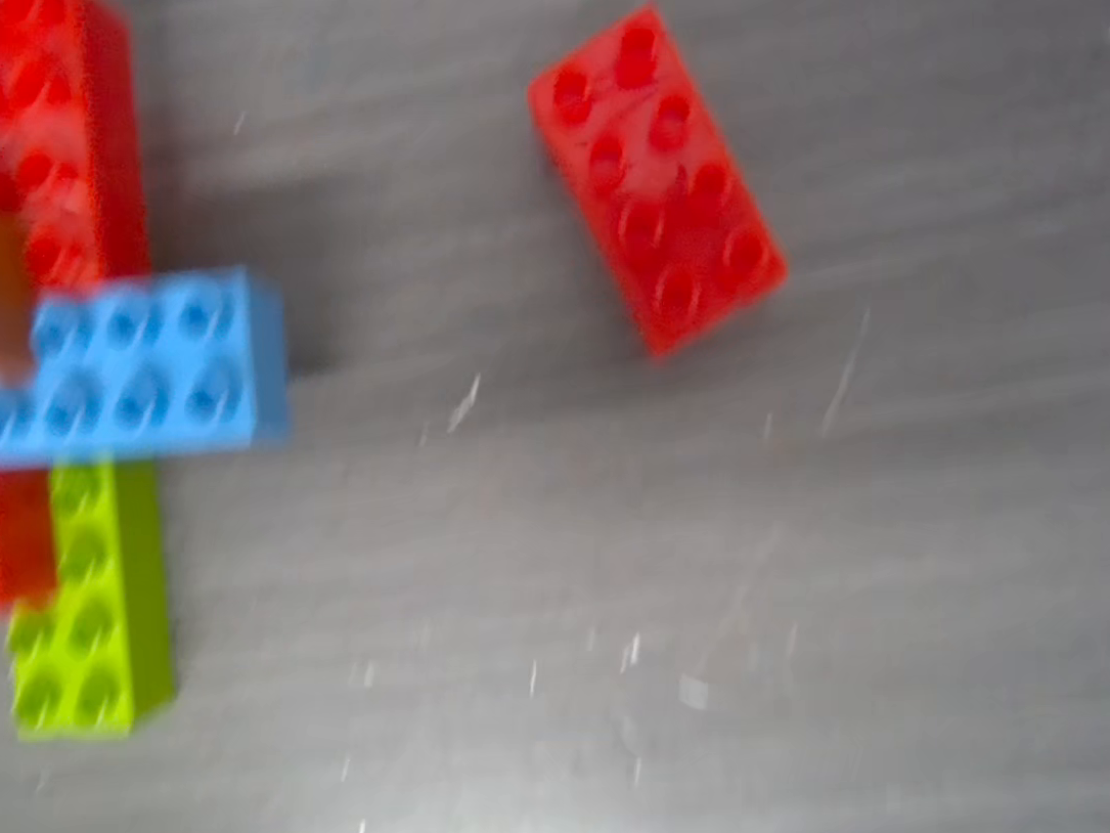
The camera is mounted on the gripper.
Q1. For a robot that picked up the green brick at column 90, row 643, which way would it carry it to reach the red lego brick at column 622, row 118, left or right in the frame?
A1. right

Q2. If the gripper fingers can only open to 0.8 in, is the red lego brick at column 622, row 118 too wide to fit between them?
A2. yes

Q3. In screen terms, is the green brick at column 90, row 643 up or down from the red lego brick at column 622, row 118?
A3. down

